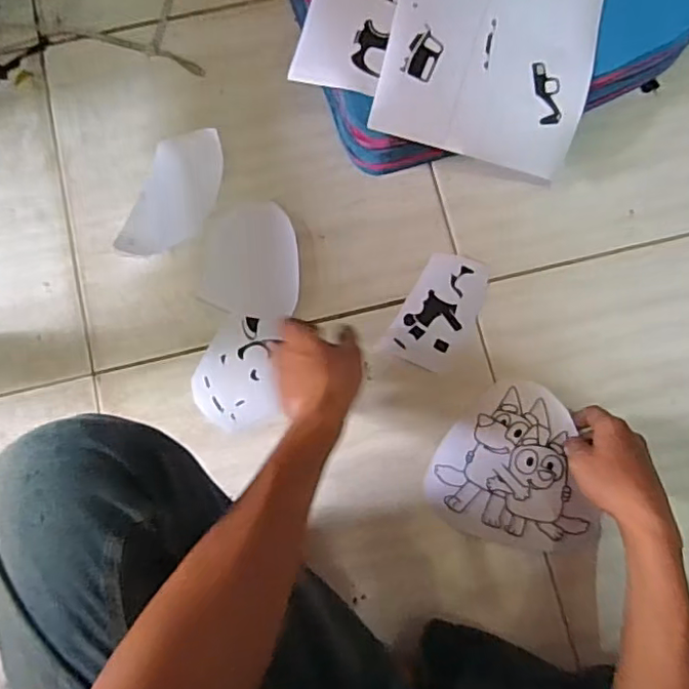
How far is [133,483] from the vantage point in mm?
376

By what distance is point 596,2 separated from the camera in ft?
2.147

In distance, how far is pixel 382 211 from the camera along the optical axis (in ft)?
2.208

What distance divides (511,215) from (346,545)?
1.300ft

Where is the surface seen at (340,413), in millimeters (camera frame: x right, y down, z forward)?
(-2, 56, 466)

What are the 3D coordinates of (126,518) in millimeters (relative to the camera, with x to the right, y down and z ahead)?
(-132, 108, 365)

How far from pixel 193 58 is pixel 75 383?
388 millimetres

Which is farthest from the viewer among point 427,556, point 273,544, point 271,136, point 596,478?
point 271,136

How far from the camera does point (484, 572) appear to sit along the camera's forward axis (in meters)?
0.551

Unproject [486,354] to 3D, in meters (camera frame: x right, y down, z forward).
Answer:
(0.149, 0.013, 0.620)

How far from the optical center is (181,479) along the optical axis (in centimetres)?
41.2

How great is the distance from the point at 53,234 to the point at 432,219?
1.339 feet

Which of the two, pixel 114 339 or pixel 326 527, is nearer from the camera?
pixel 326 527

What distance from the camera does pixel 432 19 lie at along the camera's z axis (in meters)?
0.656

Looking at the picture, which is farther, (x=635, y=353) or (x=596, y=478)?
(x=635, y=353)

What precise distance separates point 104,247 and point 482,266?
40.5 cm

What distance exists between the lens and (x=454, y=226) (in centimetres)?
66.8

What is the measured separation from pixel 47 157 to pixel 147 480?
18.53 inches

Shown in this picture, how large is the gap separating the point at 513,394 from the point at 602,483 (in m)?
0.148

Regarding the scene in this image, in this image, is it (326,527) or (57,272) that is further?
(57,272)

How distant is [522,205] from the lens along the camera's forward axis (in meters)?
0.677

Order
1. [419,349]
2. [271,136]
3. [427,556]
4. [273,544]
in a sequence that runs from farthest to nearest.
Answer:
[271,136] → [419,349] → [427,556] → [273,544]

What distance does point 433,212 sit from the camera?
0.668 m
